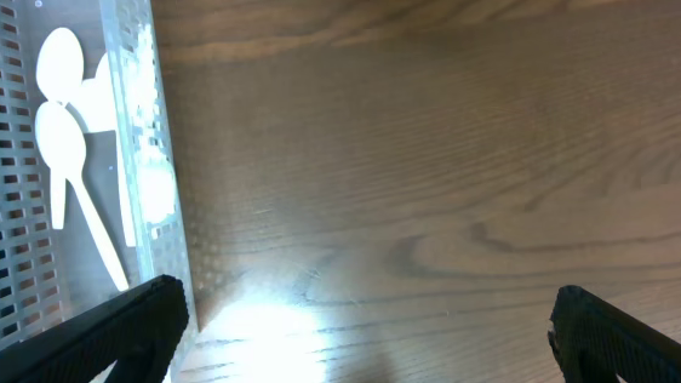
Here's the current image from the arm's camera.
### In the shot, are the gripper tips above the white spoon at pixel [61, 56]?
no

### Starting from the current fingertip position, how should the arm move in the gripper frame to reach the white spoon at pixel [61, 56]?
left by 0.258 m; up by 0.021 m; forward by 0.262 m

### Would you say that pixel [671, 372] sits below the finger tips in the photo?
yes

